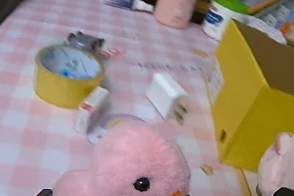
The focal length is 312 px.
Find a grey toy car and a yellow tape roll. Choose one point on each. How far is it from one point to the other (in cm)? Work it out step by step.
Grey toy car: at (86, 41), depth: about 42.3 cm
Yellow tape roll: at (67, 78), depth: about 35.3 cm
Difference across the image: about 6.4 cm
Depth difference = 42.3 - 35.3 = 7.0 cm
Distance = sqrt(difference across the image^2 + depth difference^2) = sqrt(6.4^2 + 7.0^2) = 9.5 cm
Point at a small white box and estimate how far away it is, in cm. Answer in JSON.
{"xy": [90, 107], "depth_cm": 34.0}
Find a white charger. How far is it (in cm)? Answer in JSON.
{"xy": [167, 95], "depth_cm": 38.7}
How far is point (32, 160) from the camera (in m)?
0.302
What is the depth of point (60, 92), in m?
0.363
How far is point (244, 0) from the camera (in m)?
0.791
